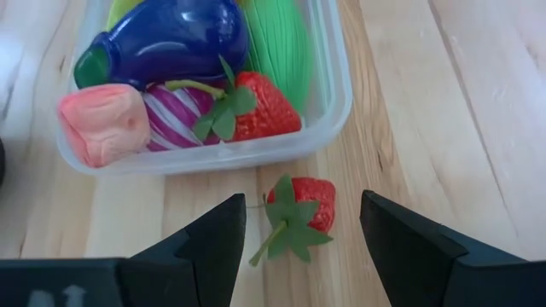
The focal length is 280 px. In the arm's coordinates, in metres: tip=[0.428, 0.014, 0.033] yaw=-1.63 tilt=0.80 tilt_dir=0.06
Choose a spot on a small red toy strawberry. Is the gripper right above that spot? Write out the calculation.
Small red toy strawberry: at (300, 210)
Where the gripper would land: (303, 214)
Error right in the image ~ -0.001 m
Error up in the image ~ 0.002 m
Image right, in the arm's axes = (cos(yaw), sin(yaw)) = (cos(-1.63), sin(-1.63)) = (-0.059, -0.998)
Image up, in the arm's axes = (-sin(yaw), cos(yaw)) = (0.998, -0.059)
Move = error right * image right + error up * image up = -0.001 * (-0.059, -0.998) + 0.002 * (0.998, -0.059) = (0.002, 0.001) m
Goal = tip + move = (0.428, 0.014) + (0.002, 0.001) = (0.430, 0.015) m
Length of the move = sqrt(0.002**2 + 0.001**2) = 0.002 m
Lined up (within 0.02 m)? 0.002 < 0.02, so yes
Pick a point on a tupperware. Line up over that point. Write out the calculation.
Tupperware: at (254, 153)
Where the gripper would land: (303, 214)
Error right in the image ~ -0.016 m
Error up in the image ~ 0.015 m
Image right, in the arm's axes = (cos(yaw), sin(yaw)) = (cos(-1.63), sin(-1.63)) = (-0.059, -0.998)
Image up, in the arm's axes = (-sin(yaw), cos(yaw)) = (0.998, -0.059)
Move = error right * image right + error up * image up = -0.016 * (-0.059, -0.998) + 0.015 * (0.998, -0.059) = (0.016, 0.015) m
Goal = tip + move = (0.428, 0.014) + (0.016, 0.015) = (0.444, 0.029) m
Length of the move = sqrt(0.016**2 + 0.015**2) = 0.022 m
Already lined up (within 0.02 m)? 0.022 >= 0.02, so no
